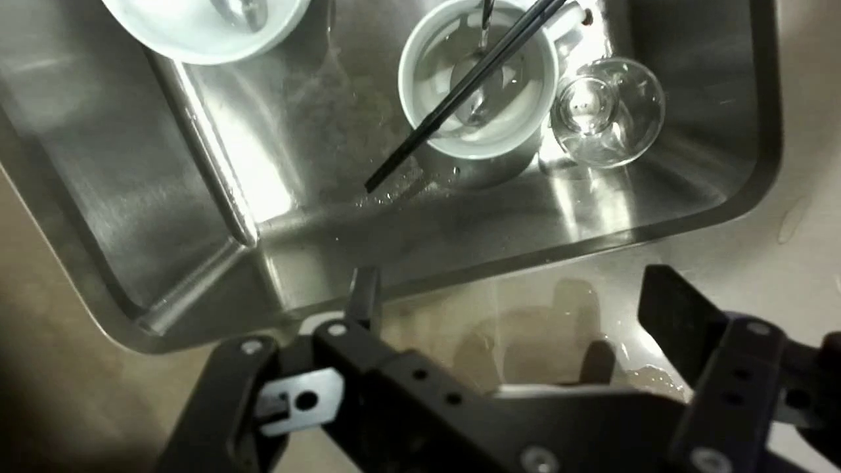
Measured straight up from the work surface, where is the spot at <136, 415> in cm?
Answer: 0.0 centimeters
